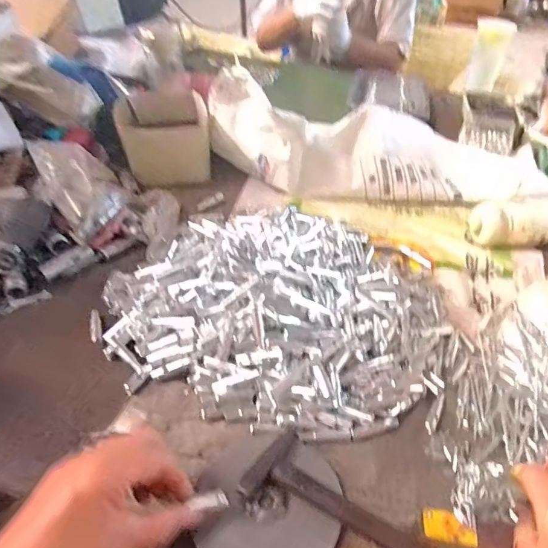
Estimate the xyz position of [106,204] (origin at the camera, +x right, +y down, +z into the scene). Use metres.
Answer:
(-0.232, -0.096, 0.660)

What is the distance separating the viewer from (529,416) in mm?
428

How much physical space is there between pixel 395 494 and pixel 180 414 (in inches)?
8.80

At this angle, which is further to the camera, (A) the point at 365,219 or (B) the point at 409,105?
(B) the point at 409,105

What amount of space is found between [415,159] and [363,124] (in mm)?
109

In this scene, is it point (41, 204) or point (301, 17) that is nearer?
point (41, 204)

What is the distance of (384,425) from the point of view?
0.424 metres

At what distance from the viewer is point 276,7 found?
4.557ft

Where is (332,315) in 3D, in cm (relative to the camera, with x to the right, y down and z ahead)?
(6.5, 4.6, 47.3)

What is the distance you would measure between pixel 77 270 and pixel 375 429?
44.8 cm

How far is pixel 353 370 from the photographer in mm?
453

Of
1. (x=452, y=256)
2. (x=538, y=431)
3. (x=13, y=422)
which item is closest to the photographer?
(x=538, y=431)

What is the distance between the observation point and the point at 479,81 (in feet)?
3.567

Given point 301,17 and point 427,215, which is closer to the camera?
point 427,215

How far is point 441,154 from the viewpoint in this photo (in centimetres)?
79.2

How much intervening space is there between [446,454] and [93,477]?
0.308 metres

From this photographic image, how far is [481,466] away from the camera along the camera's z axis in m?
0.390

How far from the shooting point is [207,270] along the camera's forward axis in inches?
21.46

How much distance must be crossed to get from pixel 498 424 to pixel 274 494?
24.0cm

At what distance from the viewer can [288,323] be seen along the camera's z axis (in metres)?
0.467

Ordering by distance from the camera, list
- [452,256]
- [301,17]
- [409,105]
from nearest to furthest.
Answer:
[452,256] < [409,105] < [301,17]

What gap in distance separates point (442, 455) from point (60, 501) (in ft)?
1.055

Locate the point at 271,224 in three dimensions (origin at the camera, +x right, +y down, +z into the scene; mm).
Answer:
(0, -73, 670)
